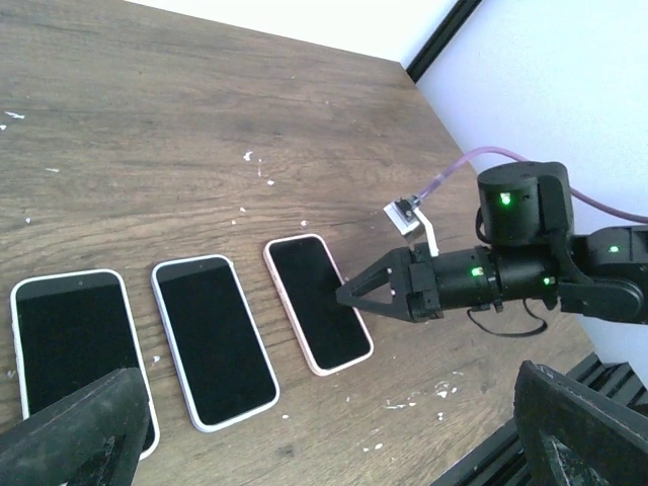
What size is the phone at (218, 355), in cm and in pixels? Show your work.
Actual size ~ 15.2 cm
Opposite edges: (186, 258), (240, 420)
Apparent size = sqrt((240 - 186)**2 + (420 - 258)**2) = 171 px
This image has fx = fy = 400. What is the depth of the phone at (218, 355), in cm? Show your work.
Depth = focal length * actual size / apparent size = 400 * 15.2 / 171 = 35.6 cm
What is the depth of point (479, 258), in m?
0.366
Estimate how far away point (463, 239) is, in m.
0.639
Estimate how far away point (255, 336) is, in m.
0.361
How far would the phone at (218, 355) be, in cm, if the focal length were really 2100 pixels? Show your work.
Depth = focal length * actual size / apparent size = 2100 * 15.2 / 171 = 186.7 cm
